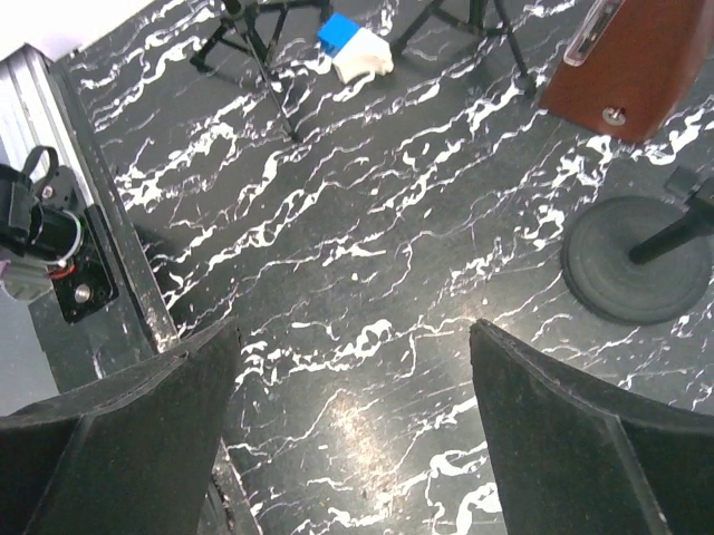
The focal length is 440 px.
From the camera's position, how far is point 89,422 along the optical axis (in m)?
0.066

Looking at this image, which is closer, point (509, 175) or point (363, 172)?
point (509, 175)

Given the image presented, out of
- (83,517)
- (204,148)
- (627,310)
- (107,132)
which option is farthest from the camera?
(107,132)

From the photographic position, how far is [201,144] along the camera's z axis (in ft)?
1.681

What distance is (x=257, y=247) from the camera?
467 mm

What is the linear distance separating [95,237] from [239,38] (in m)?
0.298

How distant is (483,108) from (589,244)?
0.174 m

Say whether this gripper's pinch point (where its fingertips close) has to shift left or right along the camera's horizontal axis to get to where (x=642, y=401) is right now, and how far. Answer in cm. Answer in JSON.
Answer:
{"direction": "right", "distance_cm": 5.5}

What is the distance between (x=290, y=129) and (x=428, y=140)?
15.1 cm

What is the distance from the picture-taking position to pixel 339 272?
441 mm

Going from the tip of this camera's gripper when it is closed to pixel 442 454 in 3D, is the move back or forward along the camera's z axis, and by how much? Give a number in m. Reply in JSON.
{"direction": "forward", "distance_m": 0.236}

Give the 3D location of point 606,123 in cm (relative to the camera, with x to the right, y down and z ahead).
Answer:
(22.8, -13.6, 39.7)

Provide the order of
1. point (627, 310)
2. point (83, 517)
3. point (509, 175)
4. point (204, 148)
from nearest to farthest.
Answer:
point (83, 517) < point (627, 310) < point (509, 175) < point (204, 148)

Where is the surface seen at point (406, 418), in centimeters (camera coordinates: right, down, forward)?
(4.5, 13.3, 39.8)

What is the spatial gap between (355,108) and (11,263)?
463 mm

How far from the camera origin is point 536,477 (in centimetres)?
9.4

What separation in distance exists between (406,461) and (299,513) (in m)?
0.111

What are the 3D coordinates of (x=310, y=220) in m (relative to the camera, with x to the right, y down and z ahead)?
(-0.049, -0.054, 0.461)

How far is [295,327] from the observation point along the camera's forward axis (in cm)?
44.0

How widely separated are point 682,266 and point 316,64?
0.420 m

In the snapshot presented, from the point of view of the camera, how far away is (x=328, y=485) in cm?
40.0

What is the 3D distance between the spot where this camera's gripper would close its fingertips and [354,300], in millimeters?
283

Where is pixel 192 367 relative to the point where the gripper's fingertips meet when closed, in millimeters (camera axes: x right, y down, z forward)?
(-39, 3, -43)

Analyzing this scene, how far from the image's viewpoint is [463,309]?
407 mm

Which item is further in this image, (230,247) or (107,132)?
(107,132)

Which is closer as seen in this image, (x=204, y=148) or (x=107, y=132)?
(x=204, y=148)

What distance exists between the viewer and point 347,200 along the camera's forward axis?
45.6cm
